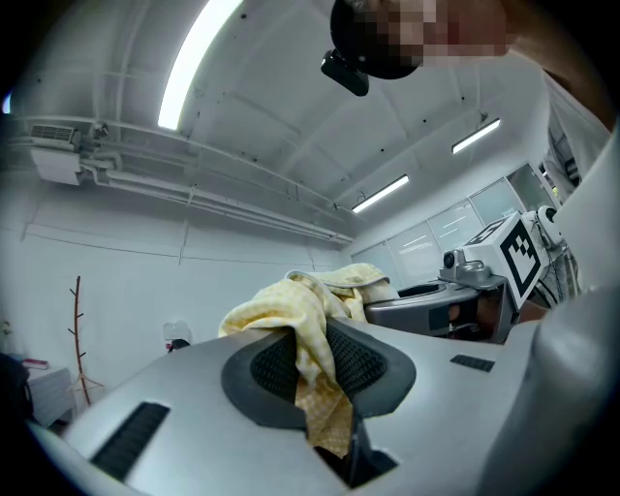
Q: Depth comparison between pixel x=225, y=207 and pixel x=386, y=156: which is farther?
A: Farther: pixel x=386, y=156
Q: Depth comparison between pixel x=183, y=255 and pixel x=295, y=262: which is farther?
A: Farther: pixel x=295, y=262
Q: Depth comparison between pixel x=406, y=217 and pixel x=274, y=133: which is farther?
A: Farther: pixel x=406, y=217
Q: Estimate depth: pixel x=360, y=255.
A: It's about 12.6 feet away.
Q: how far between pixel x=406, y=217 and pixel x=386, y=156
A: Around 4.9 feet, point to point.
Q: If you stretched a string from pixel x=360, y=255 straight to pixel x=225, y=207, how long would it be?
A: The distance is about 10.9 feet.
